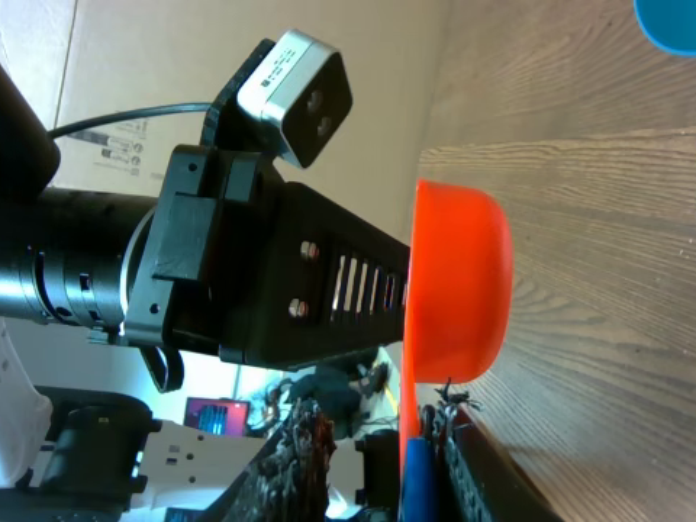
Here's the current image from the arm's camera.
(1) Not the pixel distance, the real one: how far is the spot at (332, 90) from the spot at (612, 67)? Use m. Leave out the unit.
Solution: 0.369
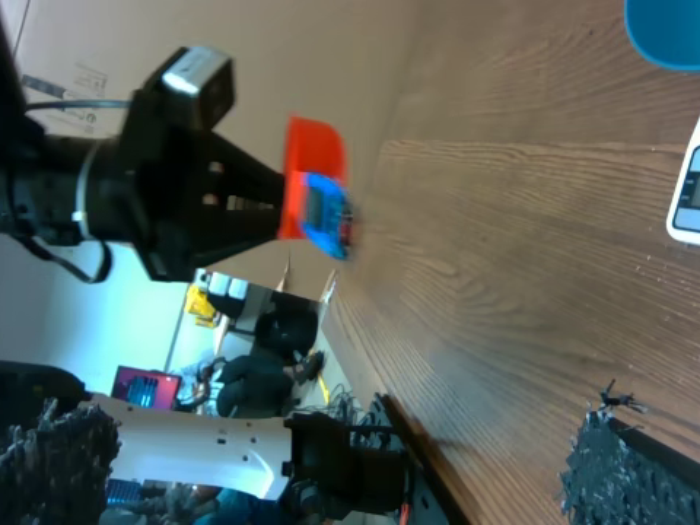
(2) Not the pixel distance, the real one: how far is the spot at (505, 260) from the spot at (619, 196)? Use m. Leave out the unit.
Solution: 0.137
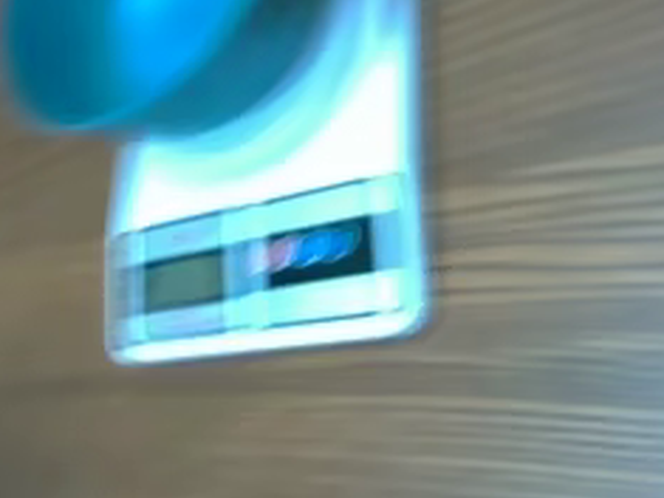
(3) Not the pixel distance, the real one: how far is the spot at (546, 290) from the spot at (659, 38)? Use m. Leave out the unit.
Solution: 0.102
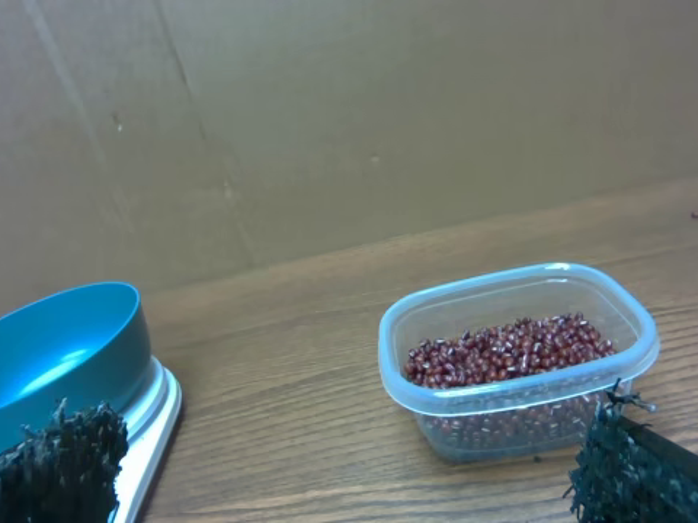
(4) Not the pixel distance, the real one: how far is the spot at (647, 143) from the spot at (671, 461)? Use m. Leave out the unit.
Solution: 0.616
